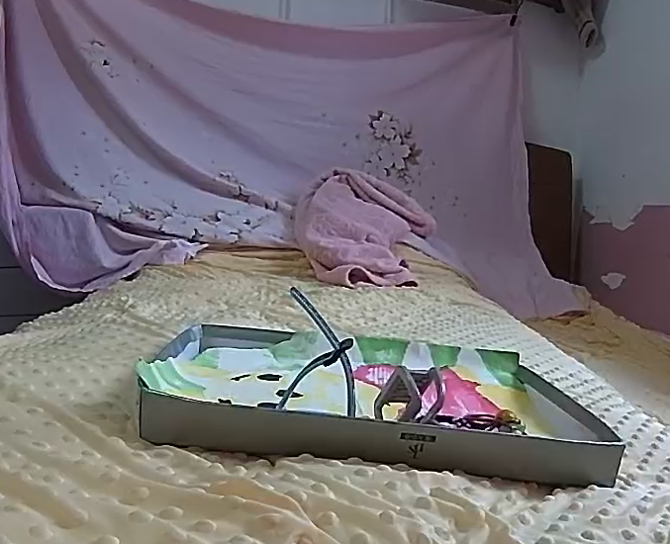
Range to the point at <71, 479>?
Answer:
approx. 0.29 metres
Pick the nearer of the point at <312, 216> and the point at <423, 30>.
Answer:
the point at <312, 216>
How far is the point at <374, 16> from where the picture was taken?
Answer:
approx. 1.98 metres
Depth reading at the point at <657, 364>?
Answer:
approx. 1.19 metres
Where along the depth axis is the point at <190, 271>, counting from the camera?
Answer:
approx. 1.32 metres
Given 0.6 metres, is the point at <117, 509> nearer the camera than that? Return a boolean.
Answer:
true
